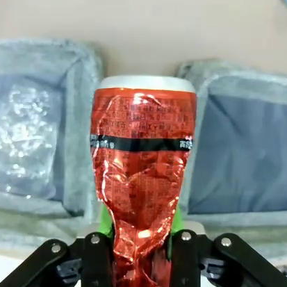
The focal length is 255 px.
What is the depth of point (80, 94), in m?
0.265
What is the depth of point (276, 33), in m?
0.258
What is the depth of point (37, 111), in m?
0.272
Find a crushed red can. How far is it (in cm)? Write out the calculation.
Position in the image: (141, 194)
Edges: (95, 184), (179, 191)
Size in the image = √((179 − 95)² + (191 − 184)²) = 84 px
Physical size ≈ 3.7 cm
Distance = focal length × physical size ÷ size in the image = 255 × 3.7 ÷ 84 = 11.2 cm
